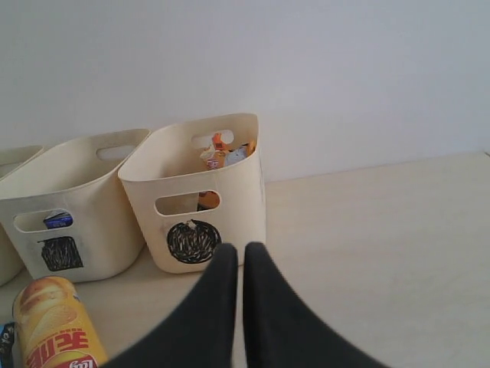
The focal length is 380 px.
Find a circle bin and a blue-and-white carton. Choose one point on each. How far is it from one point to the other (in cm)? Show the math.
Circle bin: at (230, 192), depth ~ 44.1 cm
Blue-and-white carton: at (57, 221), depth ~ 47.7 cm
Difference in the image plane ~ 22.0 cm
Depth difference = 47.7 - 44.1 = 3.6 cm
Distance = sqrt(difference in the image plane**2 + depth difference**2) = sqrt(22.0**2 + 3.6**2) = 22.3 cm
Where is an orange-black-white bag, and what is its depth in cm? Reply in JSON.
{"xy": [222, 158], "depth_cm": 51.5}
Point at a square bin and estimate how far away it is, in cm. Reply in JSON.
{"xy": [99, 222], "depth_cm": 48.4}
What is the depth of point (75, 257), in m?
0.496
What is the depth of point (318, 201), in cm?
61.7
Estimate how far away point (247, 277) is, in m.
0.095
